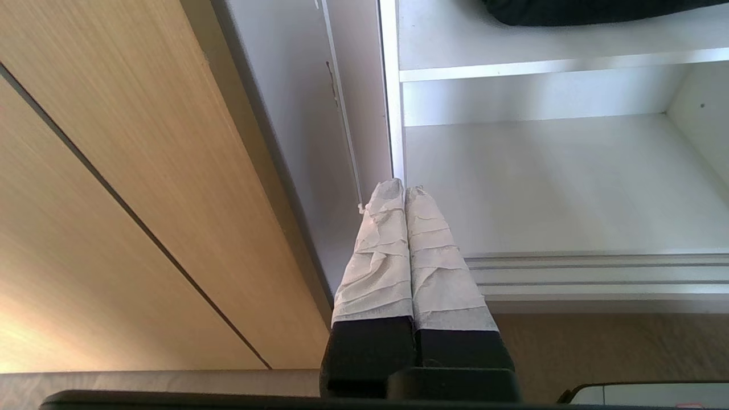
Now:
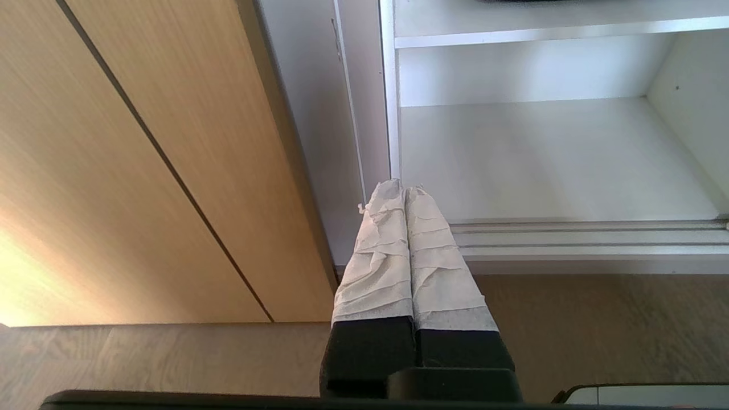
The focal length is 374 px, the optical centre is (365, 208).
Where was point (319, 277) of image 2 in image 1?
[318, 329]
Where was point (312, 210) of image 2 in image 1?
[309, 266]
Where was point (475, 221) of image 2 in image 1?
[487, 255]
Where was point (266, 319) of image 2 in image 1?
[263, 366]
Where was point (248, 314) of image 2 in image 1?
[243, 361]
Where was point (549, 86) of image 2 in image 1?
[564, 104]
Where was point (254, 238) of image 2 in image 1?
[245, 295]
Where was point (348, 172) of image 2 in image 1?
[348, 216]
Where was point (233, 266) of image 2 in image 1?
[223, 320]
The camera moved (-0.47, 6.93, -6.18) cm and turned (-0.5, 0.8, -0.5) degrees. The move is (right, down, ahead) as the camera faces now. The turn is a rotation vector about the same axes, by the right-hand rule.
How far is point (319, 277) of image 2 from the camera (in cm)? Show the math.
Match in image 1: (318, 329)
Lens distortion: small
Without the rotation = (318, 329) rotated by (0.5, -0.8, 0.5) degrees = (312, 325)
Parallax in y = 325 − 277 = 48 px
Pixels from centre = 325 − 208 = 117 px
Depth = (focal length × move down − pixels from centre × move ahead) ÷ parallax = (374 × 6.93 − 117 × (-6.18)) ÷ 48 = (2591.82 − (-723.06)) ÷ 48 = 3314.88 ÷ 48 = 69.1 cm
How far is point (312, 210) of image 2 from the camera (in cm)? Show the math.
Match in image 1: (309, 266)
Lens distortion: small
Without the rotation = (309, 266) rotated by (0.5, -0.8, 0.5) degrees = (303, 262)
Parallax in y = 262 − 210 = 52 px
Pixels from centre = 262 − 208 = 54 px
Depth = (focal length × move down − pixels from centre × move ahead) ÷ parallax = (374 × 6.93 − 54 × (-6.18)) ÷ 52 = (2591.82 − (-333.72)) ÷ 52 = 2925.54 ÷ 52 = 56.3 cm
